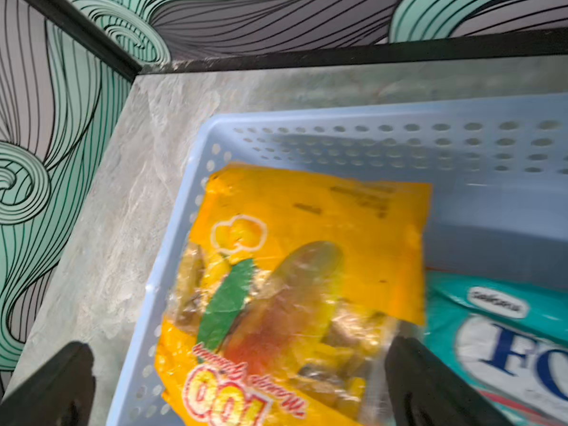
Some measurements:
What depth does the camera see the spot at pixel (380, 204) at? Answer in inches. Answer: Roughly 7.6 in
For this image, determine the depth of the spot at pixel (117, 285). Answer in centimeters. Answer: Roughly 37.7 cm
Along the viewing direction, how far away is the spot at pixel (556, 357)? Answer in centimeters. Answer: Roughly 16.5 cm
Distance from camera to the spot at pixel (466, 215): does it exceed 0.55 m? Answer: No
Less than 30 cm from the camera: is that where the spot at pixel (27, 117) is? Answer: No
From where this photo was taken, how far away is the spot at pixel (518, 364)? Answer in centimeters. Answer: Roughly 17.0 cm
